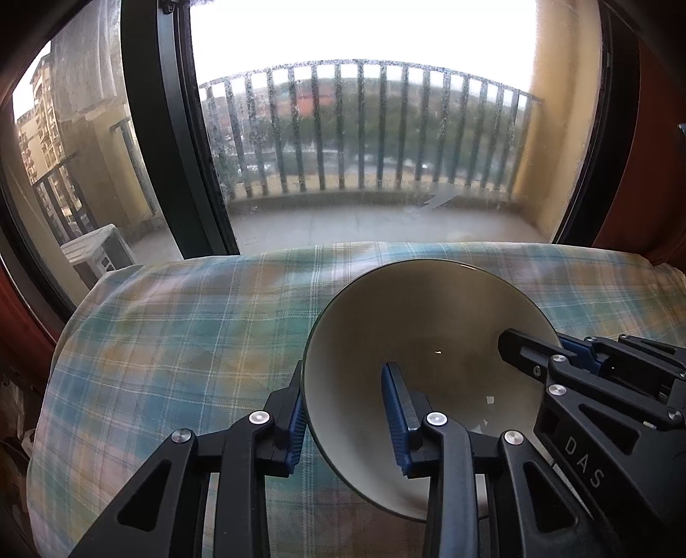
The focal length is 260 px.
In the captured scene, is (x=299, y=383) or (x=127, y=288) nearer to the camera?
(x=299, y=383)

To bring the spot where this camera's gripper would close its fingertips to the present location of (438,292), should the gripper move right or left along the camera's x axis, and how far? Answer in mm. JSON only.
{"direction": "right", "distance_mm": 50}

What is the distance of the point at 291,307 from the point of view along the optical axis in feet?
0.671

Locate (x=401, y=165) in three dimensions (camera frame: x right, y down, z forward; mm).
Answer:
(87, -210, 366)

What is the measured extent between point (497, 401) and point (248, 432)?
0.387 feet

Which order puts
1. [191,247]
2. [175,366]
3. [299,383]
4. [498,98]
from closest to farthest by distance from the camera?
[299,383], [175,366], [498,98], [191,247]

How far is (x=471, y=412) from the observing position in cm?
12.0

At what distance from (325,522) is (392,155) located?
430 mm

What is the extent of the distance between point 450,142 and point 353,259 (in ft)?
0.899

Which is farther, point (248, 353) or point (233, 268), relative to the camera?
point (233, 268)

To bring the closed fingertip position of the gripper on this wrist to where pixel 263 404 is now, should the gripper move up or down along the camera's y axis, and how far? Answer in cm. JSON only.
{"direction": "down", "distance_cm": 3.2}

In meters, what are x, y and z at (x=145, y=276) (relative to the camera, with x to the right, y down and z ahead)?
(-0.225, -0.027, 0.233)

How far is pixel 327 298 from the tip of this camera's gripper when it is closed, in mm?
87

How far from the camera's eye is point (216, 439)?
66 millimetres

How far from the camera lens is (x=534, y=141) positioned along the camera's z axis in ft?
0.985

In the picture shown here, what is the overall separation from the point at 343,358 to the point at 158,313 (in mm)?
195

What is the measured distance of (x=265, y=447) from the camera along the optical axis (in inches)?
2.59

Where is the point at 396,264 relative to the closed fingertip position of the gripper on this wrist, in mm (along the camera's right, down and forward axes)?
(26, -53, 1)

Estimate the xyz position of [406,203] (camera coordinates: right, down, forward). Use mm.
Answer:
(102, -164, 418)

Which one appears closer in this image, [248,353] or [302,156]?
[248,353]

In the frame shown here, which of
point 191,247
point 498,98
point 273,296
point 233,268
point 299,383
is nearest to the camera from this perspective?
point 299,383

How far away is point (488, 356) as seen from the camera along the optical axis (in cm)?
12.5

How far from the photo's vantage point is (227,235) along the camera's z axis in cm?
44.3

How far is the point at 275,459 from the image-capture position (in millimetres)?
62

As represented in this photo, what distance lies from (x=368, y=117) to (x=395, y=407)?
1.222 ft

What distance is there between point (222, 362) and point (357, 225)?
349 mm

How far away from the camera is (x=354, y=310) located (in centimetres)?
12.1
